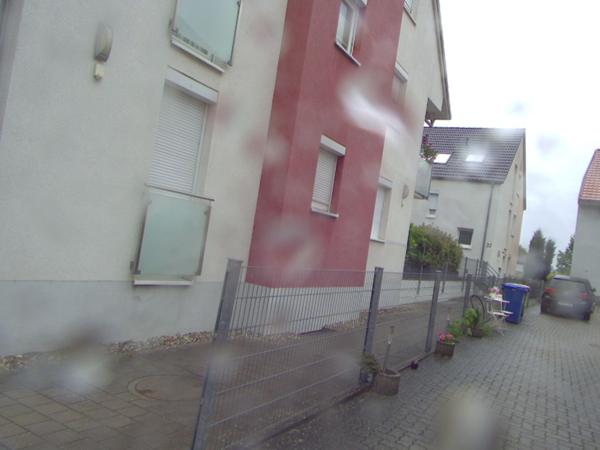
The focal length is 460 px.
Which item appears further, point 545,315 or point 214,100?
point 545,315

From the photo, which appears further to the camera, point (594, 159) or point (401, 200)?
point (594, 159)

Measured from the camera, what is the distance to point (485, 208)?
24138mm

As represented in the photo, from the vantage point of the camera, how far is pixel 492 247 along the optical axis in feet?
77.7

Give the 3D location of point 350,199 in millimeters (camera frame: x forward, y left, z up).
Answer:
(8992, -1002, 487)

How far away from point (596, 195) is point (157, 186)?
2678cm

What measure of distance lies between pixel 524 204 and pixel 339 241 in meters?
27.7

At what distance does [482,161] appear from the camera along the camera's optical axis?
29221mm

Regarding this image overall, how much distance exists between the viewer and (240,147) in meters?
7.08

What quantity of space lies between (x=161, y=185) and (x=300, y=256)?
8.41 feet

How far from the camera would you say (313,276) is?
8.16 metres

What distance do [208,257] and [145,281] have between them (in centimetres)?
101

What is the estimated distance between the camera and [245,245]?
24.1 ft

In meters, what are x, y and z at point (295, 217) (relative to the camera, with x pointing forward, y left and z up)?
(7.53, 0.05, 0.12)

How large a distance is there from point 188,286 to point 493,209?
69.4 ft

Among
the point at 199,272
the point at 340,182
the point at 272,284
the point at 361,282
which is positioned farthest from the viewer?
the point at 361,282

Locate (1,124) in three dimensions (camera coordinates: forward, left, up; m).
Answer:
(4.56, 2.66, 0.87)

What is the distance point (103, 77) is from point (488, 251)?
73.4 feet

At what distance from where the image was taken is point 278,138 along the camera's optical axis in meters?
7.41

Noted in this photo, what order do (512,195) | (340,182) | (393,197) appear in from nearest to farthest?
(340,182) → (393,197) → (512,195)

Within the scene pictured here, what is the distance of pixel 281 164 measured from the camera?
7.34 metres

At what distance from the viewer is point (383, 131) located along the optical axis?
32.4 ft

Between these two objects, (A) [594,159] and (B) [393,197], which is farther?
(A) [594,159]
